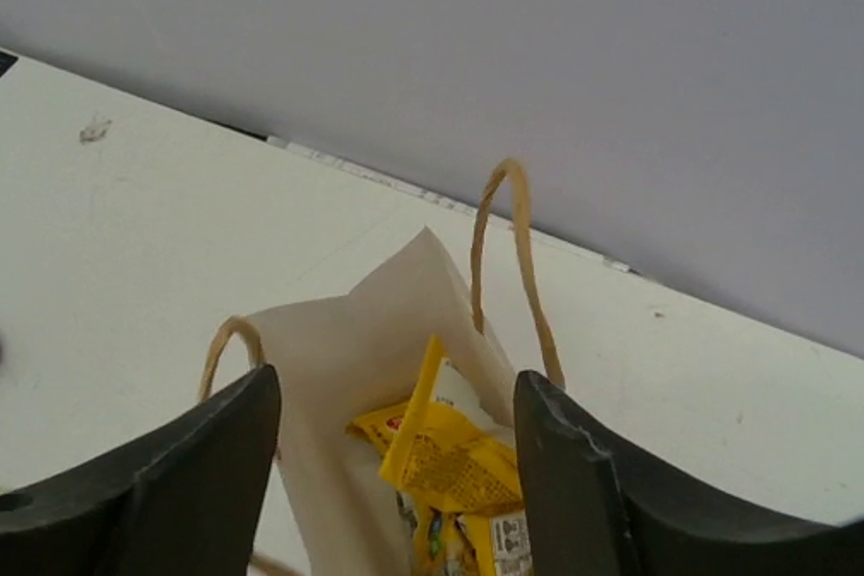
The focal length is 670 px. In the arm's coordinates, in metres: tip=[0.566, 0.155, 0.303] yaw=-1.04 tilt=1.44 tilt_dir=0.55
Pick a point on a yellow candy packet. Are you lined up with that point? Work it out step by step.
Yellow candy packet: pixel (449, 457)
Spot straight below the gripper: (467, 560)
Offset right in the image ≈ -0.002 m
Offset up in the image ≈ 0.032 m
Image right, in the arm's axes = (cos(yaw), sin(yaw)) = (cos(-1.04), sin(-1.04)) = (0.506, -0.862)
Image up, in the arm's axes = (-sin(yaw), cos(yaw)) = (0.862, 0.506)
Move = offset right × image right + offset up × image up = -0.002 × (0.506, -0.862) + 0.032 × (0.862, 0.506) = (0.027, 0.018) m
New position = tip + move = (0.566, 0.155) + (0.027, 0.018) = (0.593, 0.173) m
Length of the move = √(0.027² + 0.018²) = 0.032 m
Lined up (within 0.02 m)? 0.032 ≥ 0.02, so no
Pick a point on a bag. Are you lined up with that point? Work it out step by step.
Bag: pixel (346, 352)
Spot straight below the gripper: (467, 560)
Offset right in the image ≈ -0.040 m
Offset up in the image ≈ 0.065 m
Image right, in the arm's axes = (cos(yaw), sin(yaw)) = (cos(-1.04), sin(-1.04)) = (0.506, -0.862)
Image up, in the arm's axes = (-sin(yaw), cos(yaw)) = (0.862, 0.506)
Move = offset right × image right + offset up × image up = -0.040 × (0.506, -0.862) + 0.065 × (0.862, 0.506) = (0.036, 0.067) m
New position = tip + move = (0.566, 0.155) + (0.036, 0.067) = (0.602, 0.222) m
Length of the move = √(0.036² + 0.067²) = 0.076 m
Lined up (within 0.02 m)? 0.076 ≥ 0.02, so no
